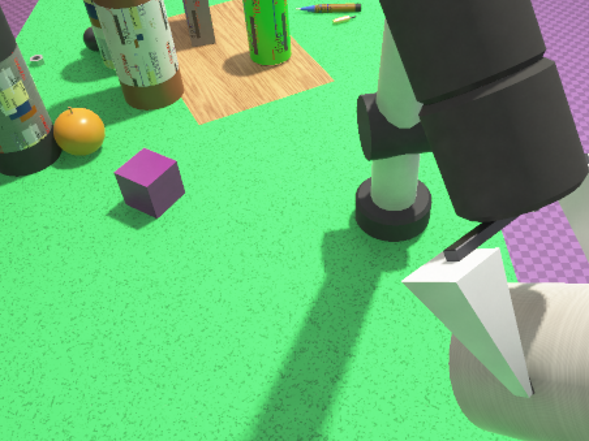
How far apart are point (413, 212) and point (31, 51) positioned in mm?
724

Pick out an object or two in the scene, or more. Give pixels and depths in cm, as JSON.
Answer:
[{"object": "cube", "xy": [150, 182], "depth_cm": 70.9}, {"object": "marker", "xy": [332, 8], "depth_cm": 105.9}]

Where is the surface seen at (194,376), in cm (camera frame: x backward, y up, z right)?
(-58.8, -15.0, -9.5)

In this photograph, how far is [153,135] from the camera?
0.856 m

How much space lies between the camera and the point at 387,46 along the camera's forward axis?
0.519m

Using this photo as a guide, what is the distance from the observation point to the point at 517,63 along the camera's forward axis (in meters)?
0.261

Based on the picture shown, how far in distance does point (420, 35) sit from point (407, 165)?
36.7 centimetres

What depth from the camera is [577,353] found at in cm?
27.6

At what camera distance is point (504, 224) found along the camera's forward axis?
11.34 inches

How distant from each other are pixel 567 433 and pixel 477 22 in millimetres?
197

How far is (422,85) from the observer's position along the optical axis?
0.921 ft

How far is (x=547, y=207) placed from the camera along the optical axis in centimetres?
197.2

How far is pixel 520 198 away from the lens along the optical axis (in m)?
0.270

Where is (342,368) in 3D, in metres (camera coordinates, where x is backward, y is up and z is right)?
(-0.582, -0.143, 0.046)

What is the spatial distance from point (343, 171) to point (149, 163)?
0.238 meters
